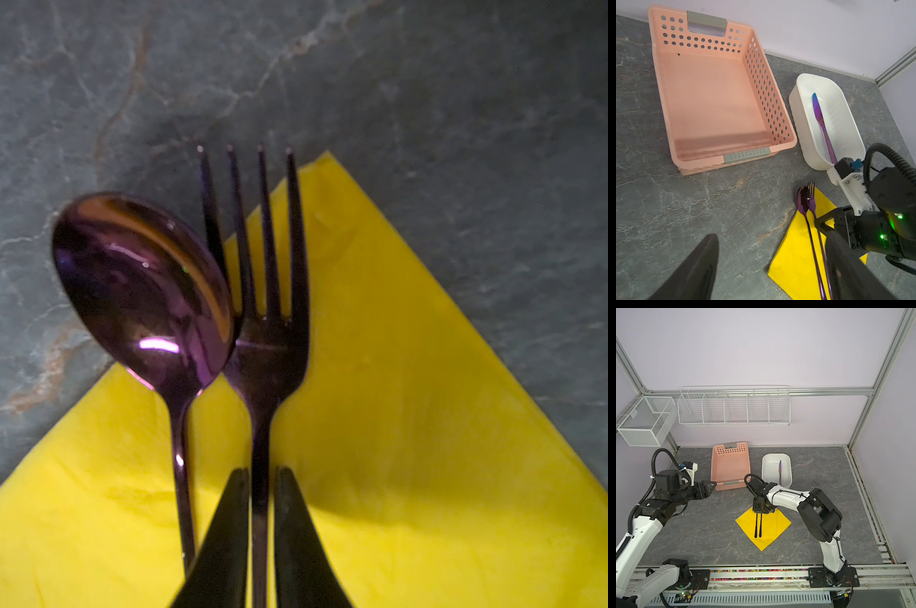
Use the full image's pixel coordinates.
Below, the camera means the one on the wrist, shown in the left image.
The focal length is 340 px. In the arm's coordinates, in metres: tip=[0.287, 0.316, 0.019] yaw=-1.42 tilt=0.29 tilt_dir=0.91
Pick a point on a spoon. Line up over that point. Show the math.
Spoon: pixel (143, 294)
Going straight down, the gripper lands at: (259, 475)
Gap right in the picture ≈ -0.019 m
Gap up in the picture ≈ 0.055 m
Picture right, in the arm's axes = (cos(yaw), sin(yaw)) = (cos(-1.42), sin(-1.42)) = (0.150, -0.989)
Picture up, in the arm's axes = (-sin(yaw), cos(yaw)) = (0.989, 0.150)
Move = gap right × picture right + gap up × picture up = -0.019 × (0.150, -0.989) + 0.055 × (0.989, 0.150) = (0.052, 0.027) m
Goal = tip + move = (0.287, 0.316) + (0.052, 0.027) = (0.339, 0.343) m
Length of the move = √(0.052² + 0.027²) = 0.059 m
Lined up to begin with (within 0.02 m)? 0.059 ≥ 0.02, so no
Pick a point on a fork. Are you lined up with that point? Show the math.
Fork: pixel (265, 336)
Going straight down, the gripper lands at: (259, 475)
Gap right in the picture ≈ 0.002 m
Gap up in the picture ≈ 0.042 m
Picture right, in the arm's axes = (cos(yaw), sin(yaw)) = (cos(-1.42), sin(-1.42)) = (0.150, -0.989)
Picture up, in the arm's axes = (-sin(yaw), cos(yaw)) = (0.989, 0.150)
Move = gap right × picture right + gap up × picture up = 0.002 × (0.150, -0.989) + 0.042 × (0.989, 0.150) = (0.042, 0.004) m
Goal = tip + move = (0.287, 0.316) + (0.042, 0.004) = (0.329, 0.320) m
Length of the move = √(0.042² + 0.004²) = 0.042 m
Lined up (within 0.02 m)? 0.042 ≥ 0.02, so no
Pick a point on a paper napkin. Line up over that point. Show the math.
Paper napkin: pixel (400, 421)
Going straight down, the gripper lands at: (259, 475)
Gap right in the picture ≈ 0.037 m
Gap up in the picture ≈ 0.021 m
Picture right, in the arm's axes = (cos(yaw), sin(yaw)) = (cos(-1.42), sin(-1.42)) = (0.150, -0.989)
Picture up, in the arm's axes = (-sin(yaw), cos(yaw)) = (0.989, 0.150)
Move = gap right × picture right + gap up × picture up = 0.037 × (0.150, -0.989) + 0.021 × (0.989, 0.150) = (0.026, -0.033) m
Goal = tip + move = (0.287, 0.316) + (0.026, -0.033) = (0.313, 0.283) m
Length of the move = √(0.026² + (-0.033)²) = 0.042 m
Lined up to begin with (within 0.02 m)? 0.042 ≥ 0.02, so no
